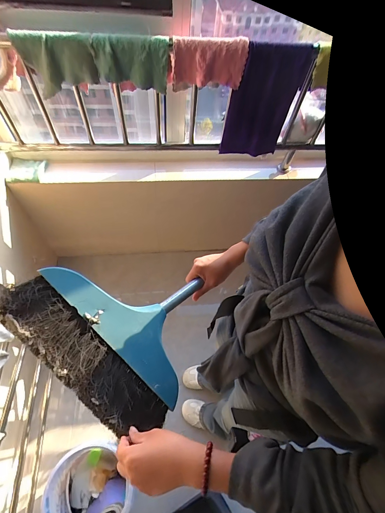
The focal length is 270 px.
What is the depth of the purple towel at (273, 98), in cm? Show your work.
Opposite edges: (284, 43), (244, 153)
Real span ≈ 40.8 cm
Apparent span = √((284 - 244)² + (153 - 43)²) = 117 px
Distance = focal length · real span / apparent span = 270 · 40.8 / 117 = 94.2 cm
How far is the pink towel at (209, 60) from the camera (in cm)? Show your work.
Opposite edges: (170, 58), (247, 58)
Real span ≈ 22.8 cm
Apparent span = 247 - 170 = 77 px
Distance = focal length · real span / apparent span = 270 · 22.8 / 77 = 79.9 cm
